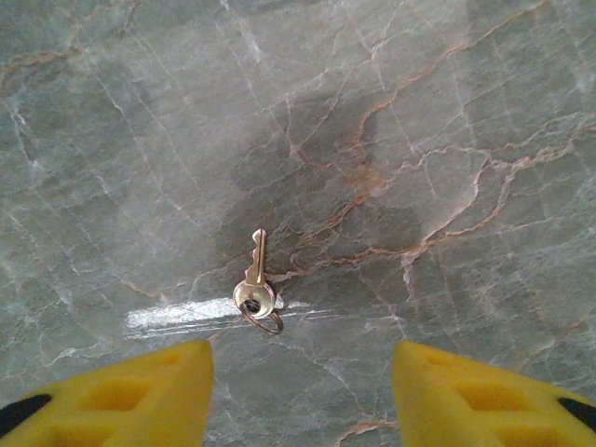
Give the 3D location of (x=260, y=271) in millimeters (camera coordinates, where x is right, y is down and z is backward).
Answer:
(-13, 16, -118)

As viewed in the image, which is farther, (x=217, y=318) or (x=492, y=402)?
(x=217, y=318)

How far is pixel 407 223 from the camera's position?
0.112 metres

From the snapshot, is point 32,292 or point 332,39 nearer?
point 332,39

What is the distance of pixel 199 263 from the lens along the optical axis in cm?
11.9

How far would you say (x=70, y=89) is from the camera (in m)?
0.109

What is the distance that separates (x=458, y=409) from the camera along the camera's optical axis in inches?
2.41

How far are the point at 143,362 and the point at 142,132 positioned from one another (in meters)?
0.068

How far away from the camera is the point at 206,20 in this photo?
0.102 meters

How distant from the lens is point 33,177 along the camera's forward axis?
0.381 feet

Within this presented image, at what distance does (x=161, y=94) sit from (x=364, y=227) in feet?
0.240

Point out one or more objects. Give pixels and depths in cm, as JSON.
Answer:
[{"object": "key", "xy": [256, 284], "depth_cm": 11.8}, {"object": "table", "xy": [447, 140], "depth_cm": 10.5}]

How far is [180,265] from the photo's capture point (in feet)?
0.394

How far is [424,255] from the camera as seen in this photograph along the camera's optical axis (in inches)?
4.48

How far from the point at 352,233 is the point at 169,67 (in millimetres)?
74

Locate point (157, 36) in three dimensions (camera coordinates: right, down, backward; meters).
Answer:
(-0.041, -0.053, -0.104)

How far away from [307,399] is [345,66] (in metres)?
0.111

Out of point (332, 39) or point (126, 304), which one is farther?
point (126, 304)
